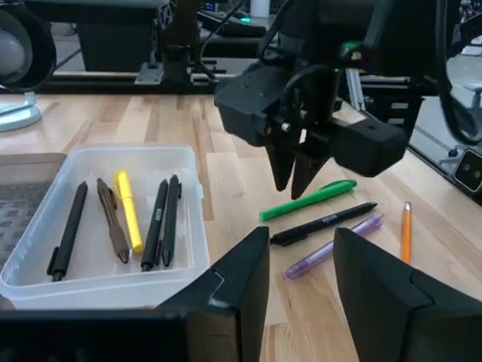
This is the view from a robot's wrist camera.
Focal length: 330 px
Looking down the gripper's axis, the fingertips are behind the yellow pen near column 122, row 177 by 24.5 cm.
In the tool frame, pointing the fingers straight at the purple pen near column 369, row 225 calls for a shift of 8.9 cm right and 10.2 cm down.
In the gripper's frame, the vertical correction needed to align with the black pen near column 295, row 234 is 10.7 cm down.
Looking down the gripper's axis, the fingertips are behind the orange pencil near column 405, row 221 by 22.0 cm.
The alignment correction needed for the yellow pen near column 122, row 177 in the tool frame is 18.0 cm left and 6.1 cm down.
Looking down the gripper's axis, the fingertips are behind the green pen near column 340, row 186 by 28.9 cm.
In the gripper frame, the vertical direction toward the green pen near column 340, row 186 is down.
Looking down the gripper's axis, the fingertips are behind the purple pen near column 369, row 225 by 20.8 cm.
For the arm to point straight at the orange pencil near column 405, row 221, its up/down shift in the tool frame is 10.3 cm down.
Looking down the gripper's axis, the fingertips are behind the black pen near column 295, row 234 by 19.9 cm.
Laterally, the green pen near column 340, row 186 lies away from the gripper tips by 7.4 cm right.
